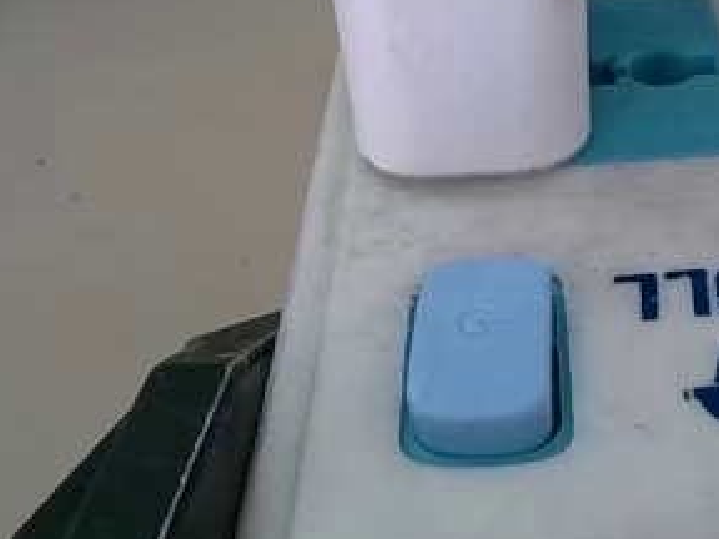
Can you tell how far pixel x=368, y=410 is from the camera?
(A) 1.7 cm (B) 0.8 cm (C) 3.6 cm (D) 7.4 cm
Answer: (D) 7.4 cm
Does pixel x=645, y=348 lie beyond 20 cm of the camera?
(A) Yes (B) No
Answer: (B) No
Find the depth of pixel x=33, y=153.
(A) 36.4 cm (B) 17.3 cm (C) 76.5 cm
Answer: (B) 17.3 cm
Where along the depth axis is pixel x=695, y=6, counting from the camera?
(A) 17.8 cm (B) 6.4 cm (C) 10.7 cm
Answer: (C) 10.7 cm
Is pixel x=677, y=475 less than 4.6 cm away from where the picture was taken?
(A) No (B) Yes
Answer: (A) No
